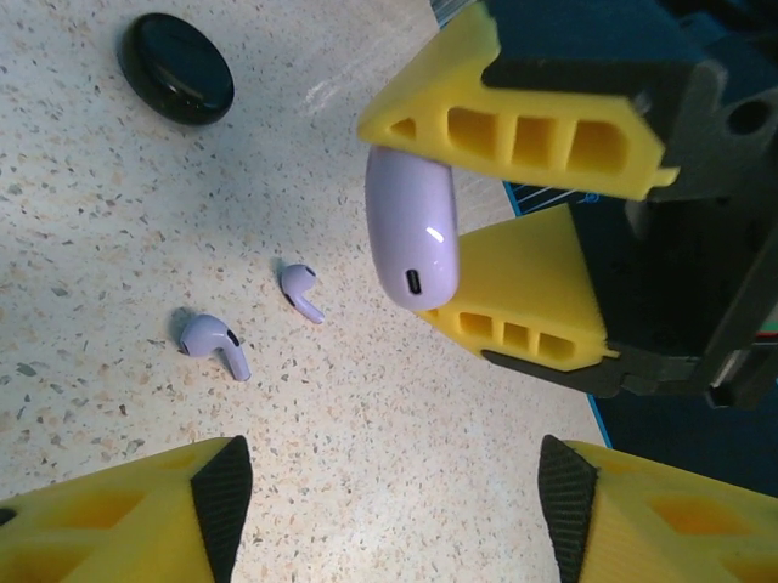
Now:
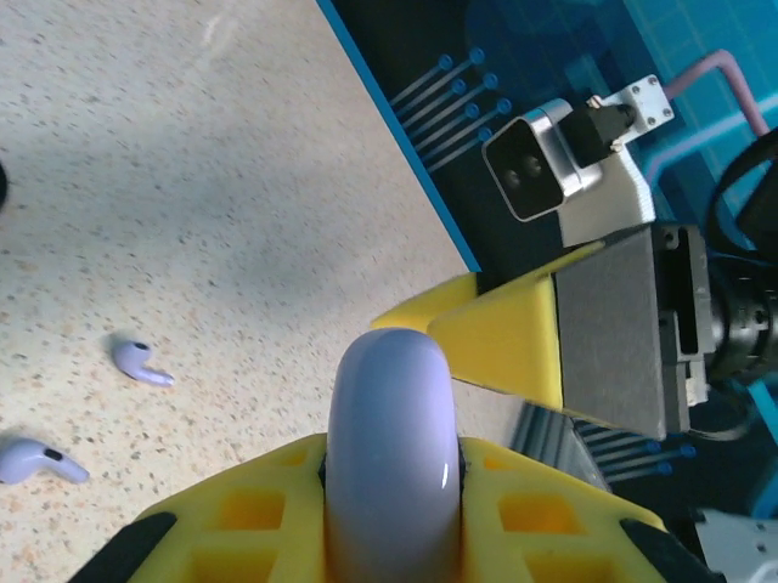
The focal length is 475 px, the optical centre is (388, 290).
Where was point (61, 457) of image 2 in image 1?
[238, 344]
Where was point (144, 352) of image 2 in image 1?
[309, 277]
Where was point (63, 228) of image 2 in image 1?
[256, 155]
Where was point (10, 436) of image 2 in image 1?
[195, 313]
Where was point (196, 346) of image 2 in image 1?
[342, 298]
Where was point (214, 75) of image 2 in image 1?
[375, 81]
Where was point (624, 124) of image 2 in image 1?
moved
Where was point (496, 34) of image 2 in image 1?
hidden
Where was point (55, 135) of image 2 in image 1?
[260, 80]
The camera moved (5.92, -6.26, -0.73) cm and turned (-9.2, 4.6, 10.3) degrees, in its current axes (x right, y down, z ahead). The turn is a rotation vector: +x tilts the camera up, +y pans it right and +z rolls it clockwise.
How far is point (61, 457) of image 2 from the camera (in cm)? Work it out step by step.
In image 1: (238, 344)
Lens distortion: small
With the camera's turn undone = (238, 344) rotated by (9.2, -4.6, -10.3) degrees = (202, 298)
Parallax in y = 298 - 457 = -159 px
Pixels from centre = 298 - 290 = 8 px
Depth = (focal length * move down - pixels from centre * move ahead) / parallax = (475 * (-6.26) - 8 * (-0.73)) / (-159) = (-2973.5 - (-5.84)) / (-159) = -2967.66 / (-159) = 18.7 cm
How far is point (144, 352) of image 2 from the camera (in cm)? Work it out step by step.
In image 1: (309, 277)
Lens distortion: small
With the camera's turn undone = (309, 277) rotated by (9.2, -4.6, -10.3) degrees = (260, 218)
Parallax in y = 218 - 352 = -134 px
Pixels from centre = 218 - 290 = -72 px
Depth = (focal length * move down - pixels from centre * move ahead) / parallax = (475 * (-6.26) - (-72) * (-0.73)) / (-134) = (-2973.5 - 52.56) / (-134) = -3026.06 / (-134) = 22.6 cm
